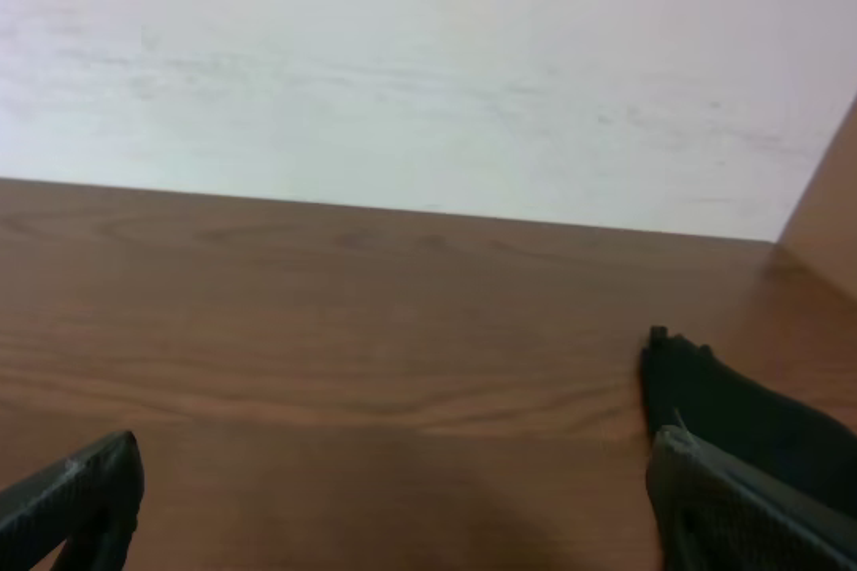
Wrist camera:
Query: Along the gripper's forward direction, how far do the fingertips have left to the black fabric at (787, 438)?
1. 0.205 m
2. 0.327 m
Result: 1.
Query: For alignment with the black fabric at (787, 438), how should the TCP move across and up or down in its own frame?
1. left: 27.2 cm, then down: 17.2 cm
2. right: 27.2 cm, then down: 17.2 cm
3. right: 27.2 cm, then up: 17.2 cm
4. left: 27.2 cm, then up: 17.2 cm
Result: 2.
